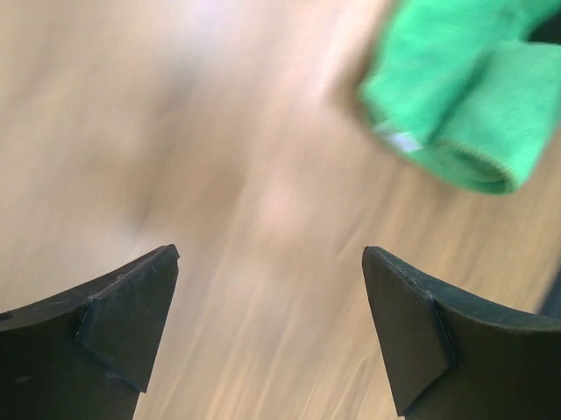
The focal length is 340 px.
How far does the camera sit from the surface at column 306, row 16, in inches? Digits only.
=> 8.7
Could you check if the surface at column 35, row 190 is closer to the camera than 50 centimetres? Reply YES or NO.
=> YES
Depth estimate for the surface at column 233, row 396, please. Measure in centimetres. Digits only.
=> 26.7
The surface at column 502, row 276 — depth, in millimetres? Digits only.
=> 324
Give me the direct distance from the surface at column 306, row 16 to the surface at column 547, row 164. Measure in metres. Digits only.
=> 0.258
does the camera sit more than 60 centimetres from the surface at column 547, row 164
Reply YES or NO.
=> NO
